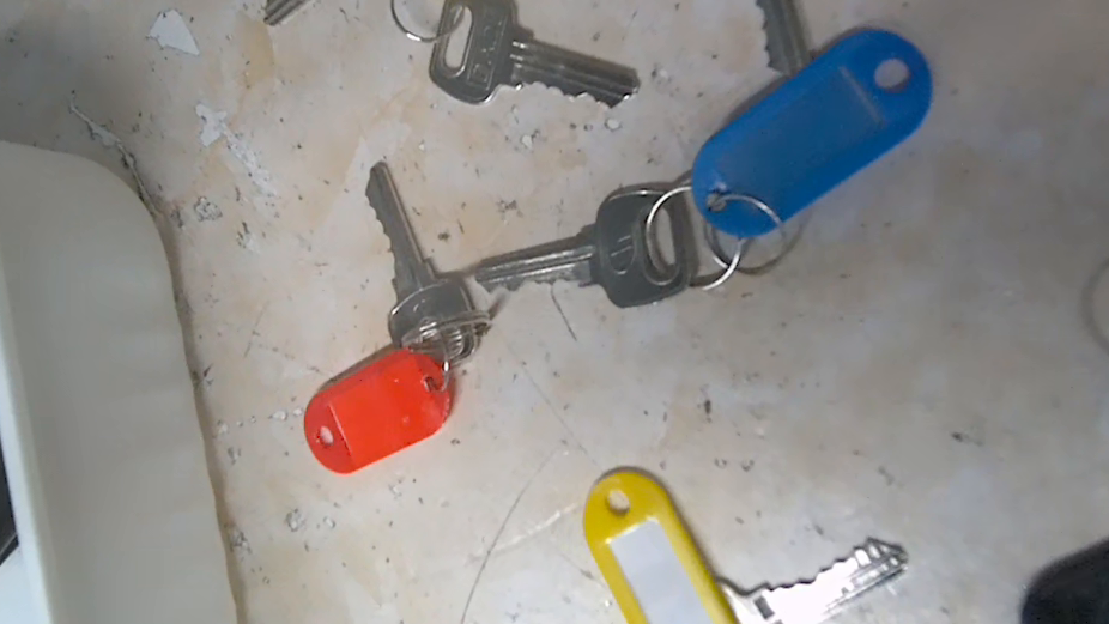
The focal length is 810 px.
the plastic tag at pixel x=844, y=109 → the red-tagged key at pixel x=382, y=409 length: 12.4 cm.
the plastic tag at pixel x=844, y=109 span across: 2.1 cm.
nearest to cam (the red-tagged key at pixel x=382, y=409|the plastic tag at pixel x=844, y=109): The plastic tag.
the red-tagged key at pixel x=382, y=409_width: 2.3 cm.
